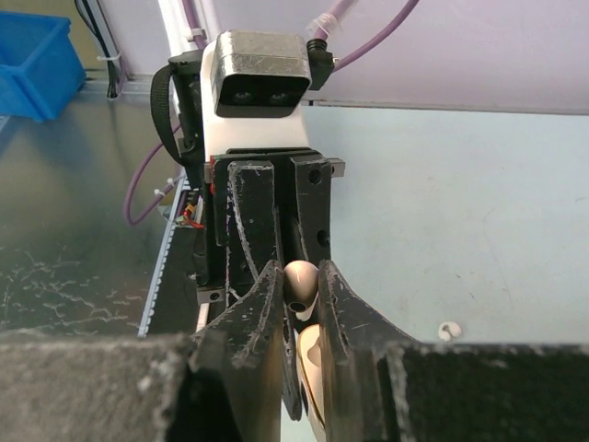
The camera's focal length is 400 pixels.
Looking at the spot at pixel column 132, row 58 and the spot at pixel column 185, row 25, what sits nearer the lens is the spot at pixel column 185, row 25.
Judging by eye, the spot at pixel column 467, row 88 is 785 mm from the camera.
The direct distance between the spot at pixel column 185, row 25 and the spot at pixel column 132, row 58 works out to 510 mm.
Measured from the camera, the spot at pixel column 41, row 127 sits behind the spot at pixel column 571, row 291 by 190 mm.
Of the pair the spot at pixel column 18, row 267 and the spot at pixel column 177, row 87, the one farther out is the spot at pixel column 18, row 267.
